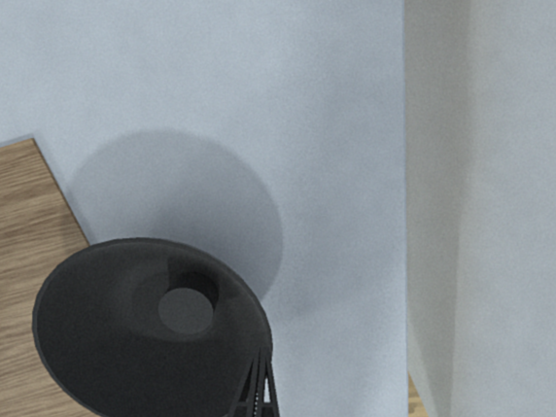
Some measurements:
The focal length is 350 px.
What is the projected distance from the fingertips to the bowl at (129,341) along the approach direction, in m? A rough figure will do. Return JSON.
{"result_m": 0.12}
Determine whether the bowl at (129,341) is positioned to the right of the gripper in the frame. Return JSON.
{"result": false}
